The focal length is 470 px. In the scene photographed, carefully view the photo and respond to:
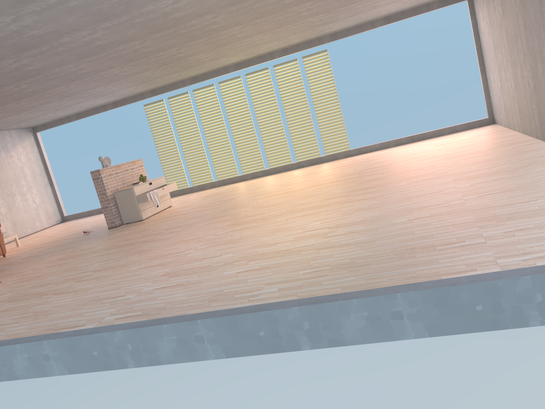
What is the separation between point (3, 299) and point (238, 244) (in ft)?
8.37

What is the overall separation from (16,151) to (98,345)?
33.0 ft

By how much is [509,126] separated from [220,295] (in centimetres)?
642

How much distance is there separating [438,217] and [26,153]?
10.7 metres

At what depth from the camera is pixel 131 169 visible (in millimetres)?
9066

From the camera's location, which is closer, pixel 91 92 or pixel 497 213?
pixel 497 213

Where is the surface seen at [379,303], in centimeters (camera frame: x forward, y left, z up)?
(223, -51, -47)

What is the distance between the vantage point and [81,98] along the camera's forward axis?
30.4ft

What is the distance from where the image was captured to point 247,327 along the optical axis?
2.45 meters

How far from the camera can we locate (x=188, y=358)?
2.59 meters

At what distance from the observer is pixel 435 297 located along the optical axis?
215cm

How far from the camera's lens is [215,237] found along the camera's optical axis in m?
5.25

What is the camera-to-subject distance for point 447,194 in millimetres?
4446

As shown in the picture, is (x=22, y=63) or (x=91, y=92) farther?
(x=91, y=92)

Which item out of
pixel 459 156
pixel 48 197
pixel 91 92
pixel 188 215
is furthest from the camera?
pixel 48 197

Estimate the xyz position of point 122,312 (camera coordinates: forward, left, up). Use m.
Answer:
(3.44, 1.10, -0.79)

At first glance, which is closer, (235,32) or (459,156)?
(459,156)

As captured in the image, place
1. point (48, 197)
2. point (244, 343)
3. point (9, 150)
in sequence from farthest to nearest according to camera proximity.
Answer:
point (48, 197) > point (9, 150) > point (244, 343)

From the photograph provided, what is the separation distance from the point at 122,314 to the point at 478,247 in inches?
96.5

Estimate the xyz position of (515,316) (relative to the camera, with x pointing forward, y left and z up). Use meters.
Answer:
(2.08, -1.07, -0.49)

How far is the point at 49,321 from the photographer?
369 centimetres

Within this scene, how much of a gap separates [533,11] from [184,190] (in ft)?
25.7

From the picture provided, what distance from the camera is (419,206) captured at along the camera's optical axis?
425 centimetres
